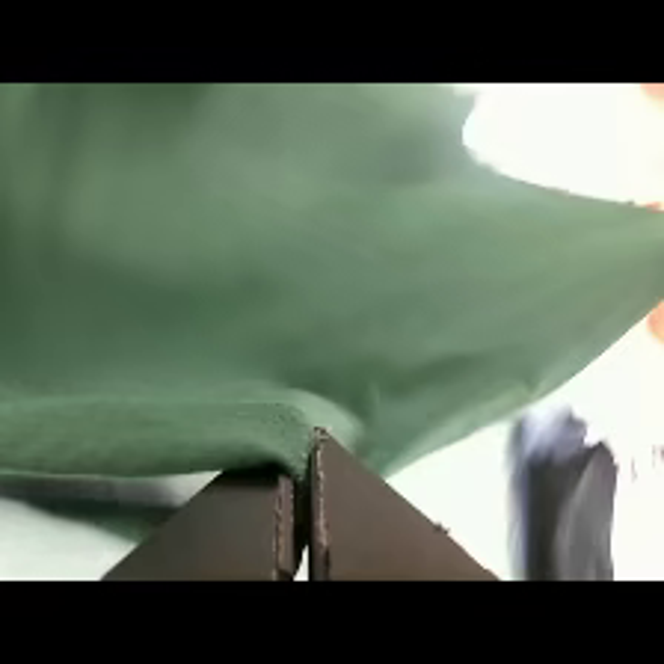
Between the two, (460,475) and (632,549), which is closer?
(460,475)

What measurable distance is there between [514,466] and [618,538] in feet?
0.802

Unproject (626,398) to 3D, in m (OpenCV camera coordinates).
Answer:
(0.448, 0.078, 1.006)

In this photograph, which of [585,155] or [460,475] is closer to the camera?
[460,475]

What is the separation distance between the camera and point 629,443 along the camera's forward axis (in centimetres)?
100.3

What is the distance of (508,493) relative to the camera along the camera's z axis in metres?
0.723

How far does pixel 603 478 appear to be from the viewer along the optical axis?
85.5 cm

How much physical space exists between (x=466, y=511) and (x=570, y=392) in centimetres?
27.3

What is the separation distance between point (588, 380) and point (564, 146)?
0.291 m

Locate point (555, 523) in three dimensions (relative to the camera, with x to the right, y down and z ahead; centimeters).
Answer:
(26.4, 19.3, 76.3)

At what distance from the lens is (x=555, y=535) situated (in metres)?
0.758

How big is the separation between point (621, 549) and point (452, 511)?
14.71 inches

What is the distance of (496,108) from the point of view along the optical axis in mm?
716

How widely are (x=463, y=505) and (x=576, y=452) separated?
249mm

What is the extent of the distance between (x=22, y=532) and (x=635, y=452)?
902 mm

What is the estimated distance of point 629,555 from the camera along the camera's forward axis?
35.57 inches

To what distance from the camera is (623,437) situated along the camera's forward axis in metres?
0.986

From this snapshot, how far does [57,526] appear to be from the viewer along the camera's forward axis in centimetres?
34.3

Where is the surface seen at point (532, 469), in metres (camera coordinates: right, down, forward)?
(0.238, 0.135, 0.761)

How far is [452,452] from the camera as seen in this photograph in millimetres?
640
